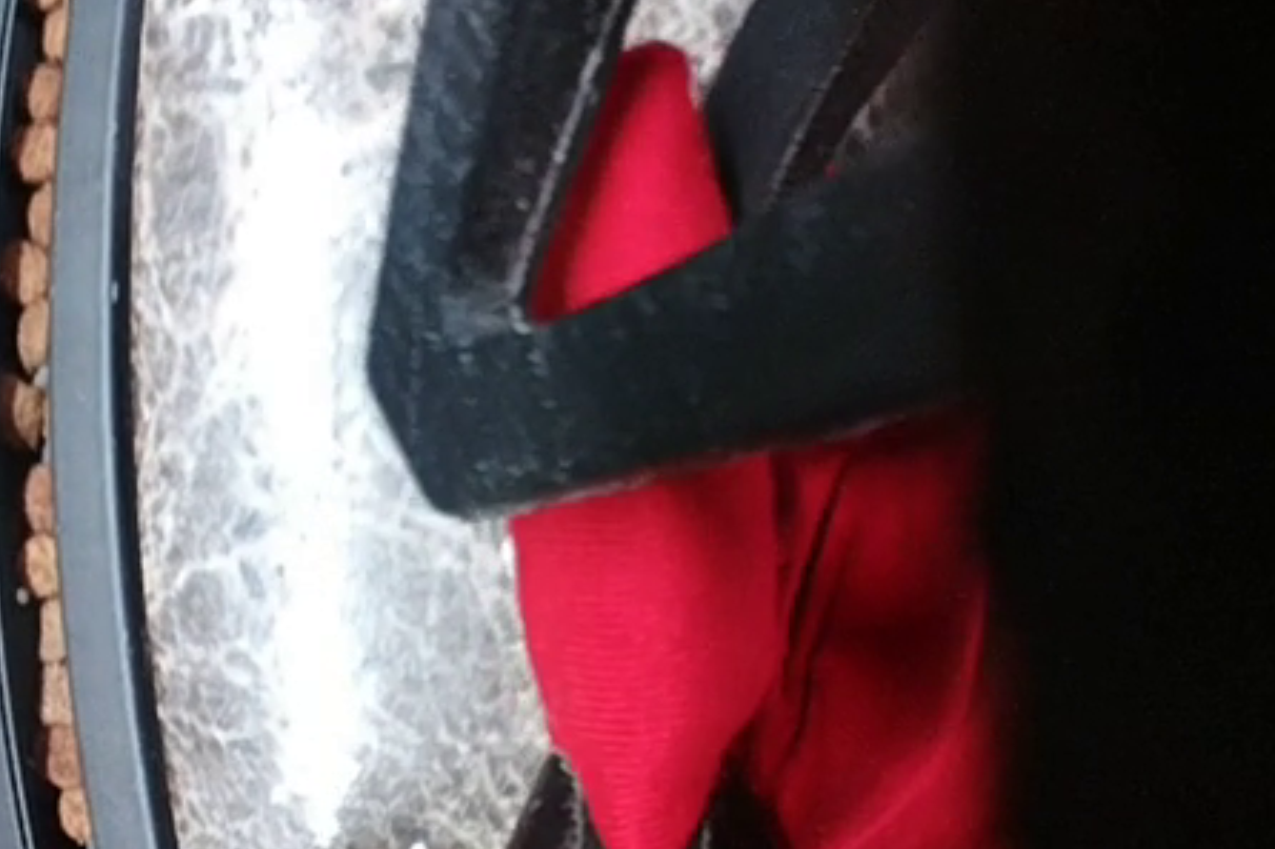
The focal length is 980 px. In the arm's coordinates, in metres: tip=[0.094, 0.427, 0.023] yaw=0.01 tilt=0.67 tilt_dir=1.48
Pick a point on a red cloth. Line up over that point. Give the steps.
Red cloth: pixel (770, 613)
Spot straight below the gripper: (612, 713)
Gap right in the picture ≈ 0.012 m
Gap up in the picture ≈ 0.013 m
Picture right, in the arm's axes = (cos(yaw), sin(yaw)) = (cos(0.01), sin(0.01)) = (1.000, 0.010)
Picture up, in the arm's axes = (-sin(yaw), cos(yaw)) = (-0.010, 1.000)
Move = gap right * picture right + gap up * picture up = 0.012 * (1.000, 0.010) + 0.013 * (-0.010, 1.000) = (0.012, 0.013) m
Target = tip + move = (0.094, 0.427) + (0.012, 0.013) = (0.106, 0.440) m
Length of the move = sqrt(0.012^2 + 0.013^2) = 0.018 m
Lined up before moving (within 0.02 m)? 0.018 < 0.02, so yes
